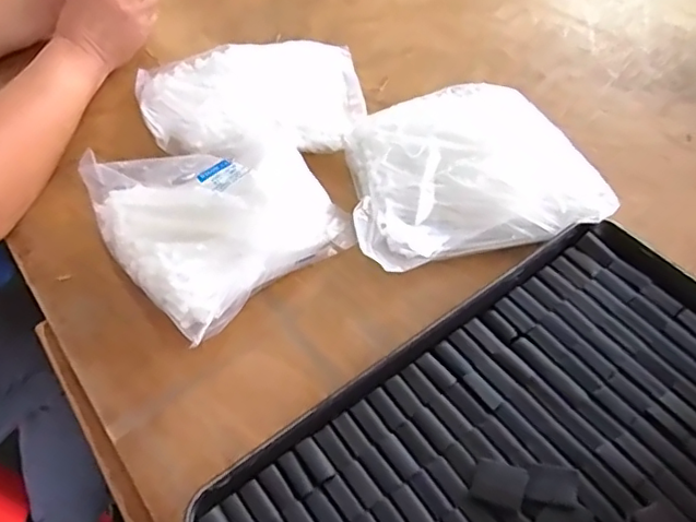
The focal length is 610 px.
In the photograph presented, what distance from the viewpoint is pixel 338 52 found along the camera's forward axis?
2.309 ft

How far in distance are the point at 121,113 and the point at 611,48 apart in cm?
55.2

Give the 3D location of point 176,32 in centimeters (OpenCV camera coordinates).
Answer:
(-21.9, -29.2, 78.3)

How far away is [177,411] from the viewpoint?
18.08 inches

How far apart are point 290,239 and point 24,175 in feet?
0.933

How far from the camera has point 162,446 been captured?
1.462ft

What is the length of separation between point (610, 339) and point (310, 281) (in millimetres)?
234

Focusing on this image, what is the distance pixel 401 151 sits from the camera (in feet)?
1.787

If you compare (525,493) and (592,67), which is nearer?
(525,493)

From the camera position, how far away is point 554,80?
647 millimetres

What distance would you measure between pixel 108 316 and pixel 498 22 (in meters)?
0.536

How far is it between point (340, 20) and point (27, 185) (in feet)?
1.363

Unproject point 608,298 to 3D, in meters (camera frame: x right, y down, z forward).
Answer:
(0.195, 0.028, 0.461)

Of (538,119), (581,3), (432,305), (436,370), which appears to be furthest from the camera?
(581,3)

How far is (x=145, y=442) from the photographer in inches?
17.64

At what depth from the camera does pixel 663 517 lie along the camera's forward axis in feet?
1.184

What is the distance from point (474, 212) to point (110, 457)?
0.341 m

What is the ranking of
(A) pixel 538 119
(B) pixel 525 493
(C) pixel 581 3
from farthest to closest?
(C) pixel 581 3 > (A) pixel 538 119 > (B) pixel 525 493

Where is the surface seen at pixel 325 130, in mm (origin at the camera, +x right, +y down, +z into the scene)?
(-23, -129, 608)

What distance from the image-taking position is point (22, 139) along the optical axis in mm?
595

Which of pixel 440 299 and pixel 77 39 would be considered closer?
pixel 440 299

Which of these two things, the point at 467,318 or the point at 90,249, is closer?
the point at 467,318

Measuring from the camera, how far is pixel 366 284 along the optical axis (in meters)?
0.500
